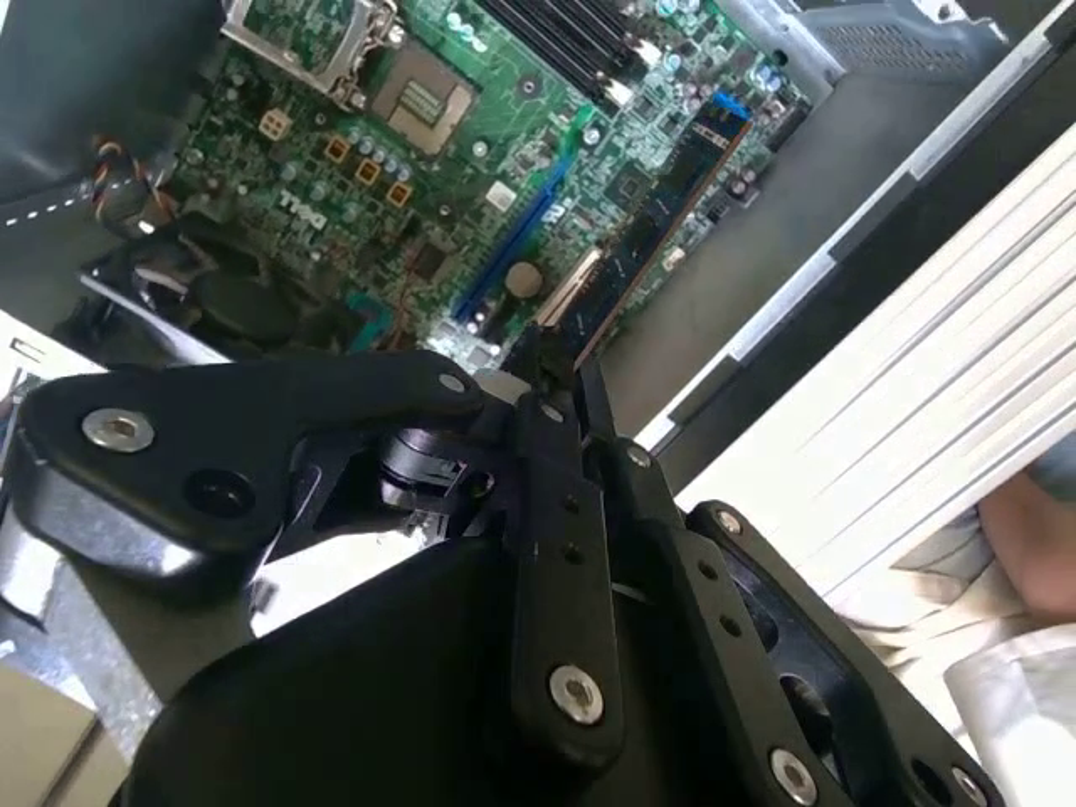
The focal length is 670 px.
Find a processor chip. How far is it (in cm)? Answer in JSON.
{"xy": [424, 100], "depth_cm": 32.8}
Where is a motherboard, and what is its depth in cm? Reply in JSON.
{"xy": [449, 163], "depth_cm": 34.3}
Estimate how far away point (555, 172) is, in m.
0.344
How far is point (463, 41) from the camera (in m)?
0.315
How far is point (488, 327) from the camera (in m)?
0.381
